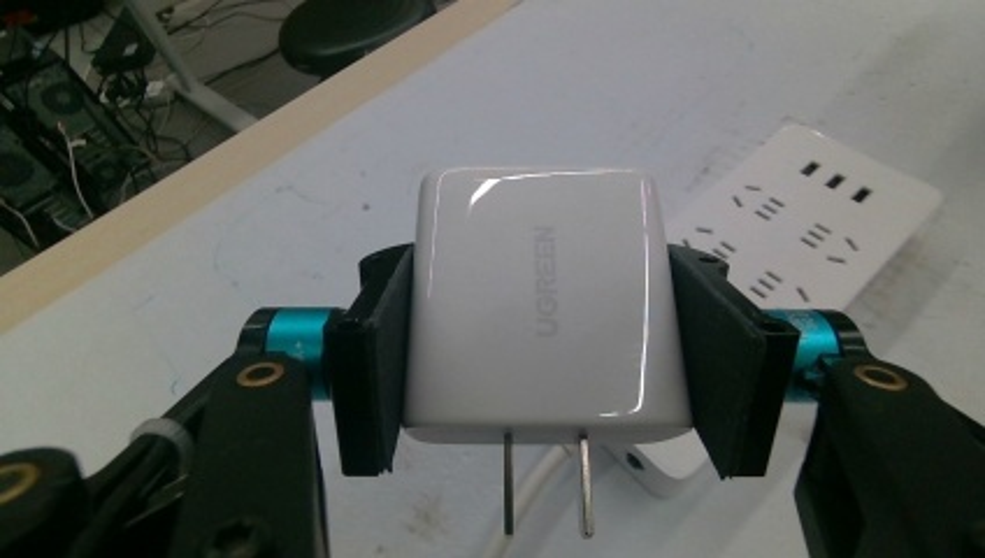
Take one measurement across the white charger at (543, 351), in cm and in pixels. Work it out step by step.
Real size ≈ 4.8 cm
Opposite edges: (410, 349), (680, 354)
Size in the image = √((680 − 410)² + (354 − 349)²) = 270 px
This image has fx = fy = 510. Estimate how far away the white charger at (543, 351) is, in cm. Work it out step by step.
Depth = focal length × real size ÷ size in the image = 510 × 4.8 ÷ 270 = 9.1 cm
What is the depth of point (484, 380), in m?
0.09
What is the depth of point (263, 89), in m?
1.59
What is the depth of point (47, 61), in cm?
115.2
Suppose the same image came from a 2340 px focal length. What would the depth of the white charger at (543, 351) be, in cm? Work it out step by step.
Depth = focal length × real size ÷ size in the image = 2340 × 4.8 ÷ 270 = 41.6 cm
